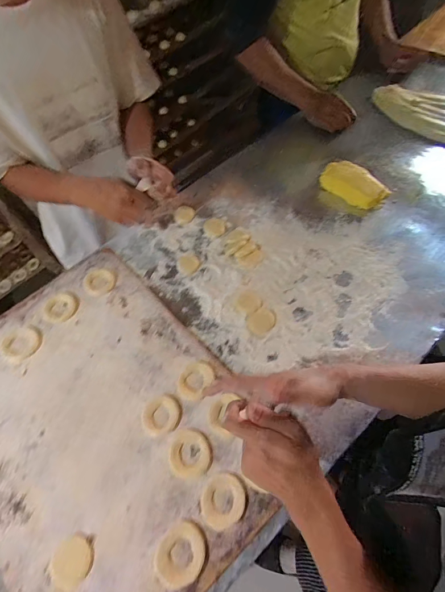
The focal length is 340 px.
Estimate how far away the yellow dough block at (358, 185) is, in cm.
78.6
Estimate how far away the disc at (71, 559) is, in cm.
47.0
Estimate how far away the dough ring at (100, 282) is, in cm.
70.7
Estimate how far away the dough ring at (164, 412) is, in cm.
55.6
